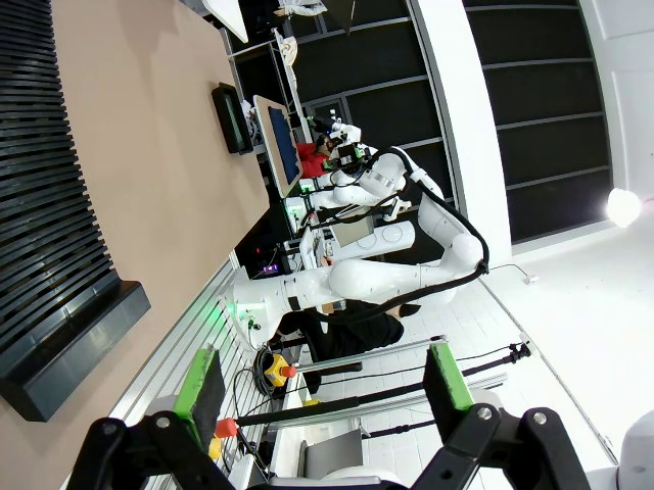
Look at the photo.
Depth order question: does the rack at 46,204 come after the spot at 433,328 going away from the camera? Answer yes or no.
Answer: No.
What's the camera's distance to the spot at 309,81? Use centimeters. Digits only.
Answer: 452.0
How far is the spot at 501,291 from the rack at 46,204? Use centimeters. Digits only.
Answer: 480.9
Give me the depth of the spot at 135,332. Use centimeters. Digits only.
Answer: 36.5
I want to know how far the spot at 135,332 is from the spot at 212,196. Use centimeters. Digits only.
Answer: 38.0
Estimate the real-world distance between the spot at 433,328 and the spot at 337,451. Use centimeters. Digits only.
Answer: 334.7
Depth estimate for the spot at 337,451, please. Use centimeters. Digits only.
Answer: 104.9
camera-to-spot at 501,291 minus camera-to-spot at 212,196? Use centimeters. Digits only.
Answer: 364.9
